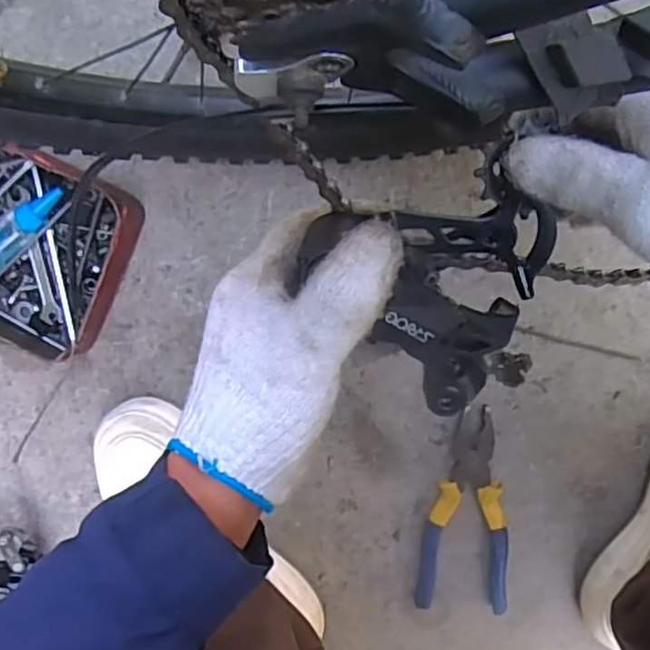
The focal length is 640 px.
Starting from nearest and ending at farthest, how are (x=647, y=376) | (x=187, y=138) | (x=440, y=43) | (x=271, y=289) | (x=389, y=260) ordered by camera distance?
(x=440, y=43) < (x=389, y=260) < (x=271, y=289) < (x=187, y=138) < (x=647, y=376)

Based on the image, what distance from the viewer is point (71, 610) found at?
0.263 meters

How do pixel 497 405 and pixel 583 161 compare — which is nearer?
pixel 583 161

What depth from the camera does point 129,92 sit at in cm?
44.8

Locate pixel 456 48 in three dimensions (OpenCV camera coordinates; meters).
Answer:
(0.033, -0.070, 0.163)

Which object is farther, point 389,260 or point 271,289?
point 271,289

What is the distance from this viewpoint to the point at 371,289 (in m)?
0.253

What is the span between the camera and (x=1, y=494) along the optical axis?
0.609 meters

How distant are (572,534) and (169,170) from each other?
0.487m

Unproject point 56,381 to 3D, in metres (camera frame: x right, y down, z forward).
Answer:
(-0.246, 0.052, 0.593)

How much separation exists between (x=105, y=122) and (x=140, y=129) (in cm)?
2.7

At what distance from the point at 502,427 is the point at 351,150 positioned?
277 millimetres

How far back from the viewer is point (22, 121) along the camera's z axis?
440 millimetres

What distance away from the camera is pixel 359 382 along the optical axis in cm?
57.9

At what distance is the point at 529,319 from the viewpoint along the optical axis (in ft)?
1.844

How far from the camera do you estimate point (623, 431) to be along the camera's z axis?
0.571 meters

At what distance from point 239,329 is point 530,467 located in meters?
0.394

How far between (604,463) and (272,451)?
0.414 metres

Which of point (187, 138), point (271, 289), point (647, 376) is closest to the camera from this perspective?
point (271, 289)

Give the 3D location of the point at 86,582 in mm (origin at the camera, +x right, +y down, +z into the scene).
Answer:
(-98, 106, 266)

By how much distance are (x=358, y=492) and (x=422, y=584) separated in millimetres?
102

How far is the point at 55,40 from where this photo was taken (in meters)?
0.553

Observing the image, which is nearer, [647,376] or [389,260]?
[389,260]
